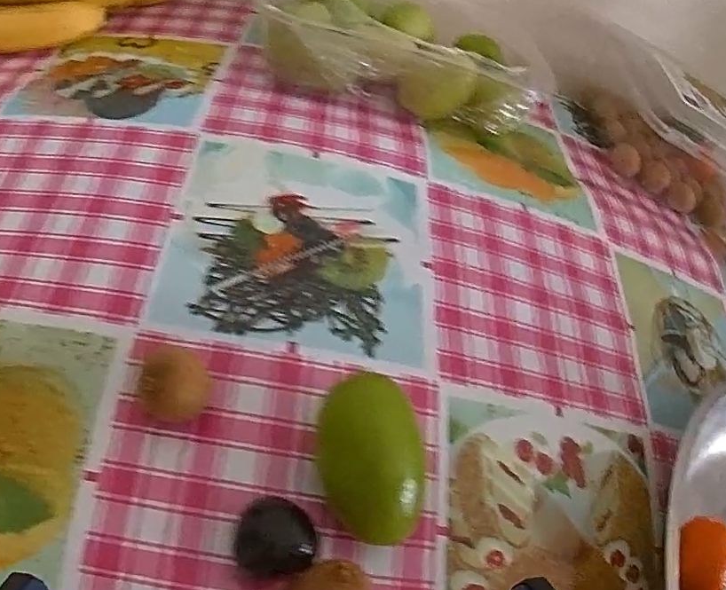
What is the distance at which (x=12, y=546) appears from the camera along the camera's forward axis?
133 millimetres

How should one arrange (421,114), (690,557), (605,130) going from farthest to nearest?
1. (605,130)
2. (421,114)
3. (690,557)

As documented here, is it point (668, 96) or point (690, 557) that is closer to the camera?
point (690, 557)

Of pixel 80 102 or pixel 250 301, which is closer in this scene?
pixel 250 301

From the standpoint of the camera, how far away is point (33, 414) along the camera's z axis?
162mm

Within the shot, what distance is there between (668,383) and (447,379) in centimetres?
14.4

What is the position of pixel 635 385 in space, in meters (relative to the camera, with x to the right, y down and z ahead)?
(0.143, 0.039, 0.257)

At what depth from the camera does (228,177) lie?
0.836 ft

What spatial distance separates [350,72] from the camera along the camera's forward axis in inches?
11.75

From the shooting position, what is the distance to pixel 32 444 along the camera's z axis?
15.6 centimetres

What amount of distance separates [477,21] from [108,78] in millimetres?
276

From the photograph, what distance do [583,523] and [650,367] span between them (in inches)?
4.30

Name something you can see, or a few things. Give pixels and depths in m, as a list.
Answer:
- smooth green oval mango (369,454): 0.159 m
- dark round plum (274,536): 0.146 m
- small brown kiwi (174,383): 0.163 m

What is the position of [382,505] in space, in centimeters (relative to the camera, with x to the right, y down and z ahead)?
(0.7, 6.3, 15.7)

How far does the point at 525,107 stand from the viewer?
31.3cm

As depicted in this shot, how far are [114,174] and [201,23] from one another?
18.5 centimetres

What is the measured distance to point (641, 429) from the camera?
24.1 cm

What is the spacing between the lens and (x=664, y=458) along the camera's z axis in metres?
0.236
